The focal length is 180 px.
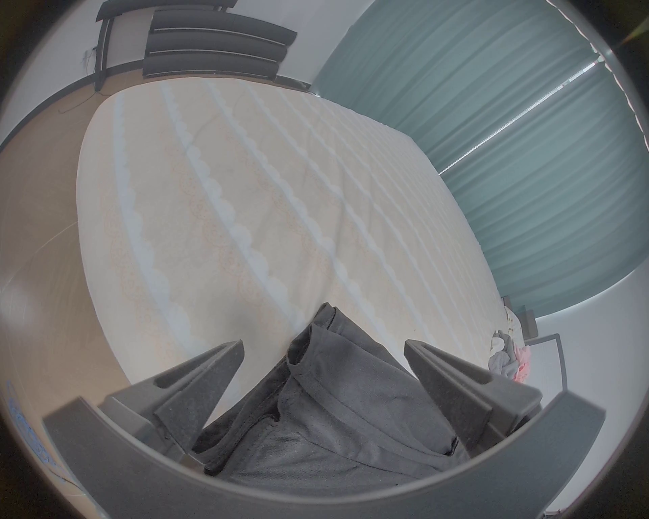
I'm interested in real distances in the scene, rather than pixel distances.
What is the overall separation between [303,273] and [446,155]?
63.61 inches

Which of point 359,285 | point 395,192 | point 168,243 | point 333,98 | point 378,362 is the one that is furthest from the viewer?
point 333,98

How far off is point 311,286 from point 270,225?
7.2 cm

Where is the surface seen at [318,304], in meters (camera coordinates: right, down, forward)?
(-0.004, 0.044, 0.167)

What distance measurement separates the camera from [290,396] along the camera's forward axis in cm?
10.5

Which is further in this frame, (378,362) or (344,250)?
(344,250)

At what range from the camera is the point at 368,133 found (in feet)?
1.531

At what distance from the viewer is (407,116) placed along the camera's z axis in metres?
1.137

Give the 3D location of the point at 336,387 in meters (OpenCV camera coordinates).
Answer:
(0.011, 0.104, 0.123)

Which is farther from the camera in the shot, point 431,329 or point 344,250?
point 431,329

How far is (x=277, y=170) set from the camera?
199mm

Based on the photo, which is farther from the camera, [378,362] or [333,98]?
[333,98]

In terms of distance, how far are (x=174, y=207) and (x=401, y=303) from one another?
28.7 cm

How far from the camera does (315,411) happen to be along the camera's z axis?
108 mm

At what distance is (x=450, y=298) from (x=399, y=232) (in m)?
0.205

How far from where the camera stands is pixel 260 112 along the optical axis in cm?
23.0

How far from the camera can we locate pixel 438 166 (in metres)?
1.185

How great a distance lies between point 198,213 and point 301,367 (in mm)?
152

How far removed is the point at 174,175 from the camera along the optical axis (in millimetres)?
127

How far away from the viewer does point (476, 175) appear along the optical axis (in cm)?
100.9

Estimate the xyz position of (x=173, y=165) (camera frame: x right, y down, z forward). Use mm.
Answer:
(-150, -94, 128)

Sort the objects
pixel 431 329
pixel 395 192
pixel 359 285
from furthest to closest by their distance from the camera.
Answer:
pixel 395 192
pixel 431 329
pixel 359 285

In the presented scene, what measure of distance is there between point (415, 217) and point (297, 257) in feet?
1.104
